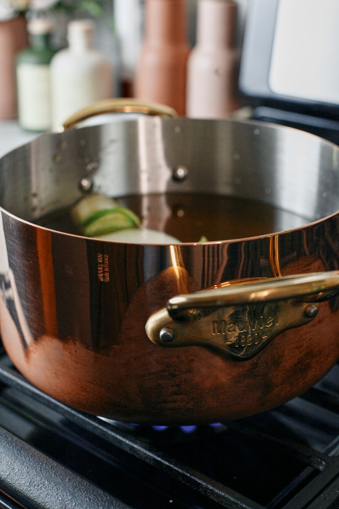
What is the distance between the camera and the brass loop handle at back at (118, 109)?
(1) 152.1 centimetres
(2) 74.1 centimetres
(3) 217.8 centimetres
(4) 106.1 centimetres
2

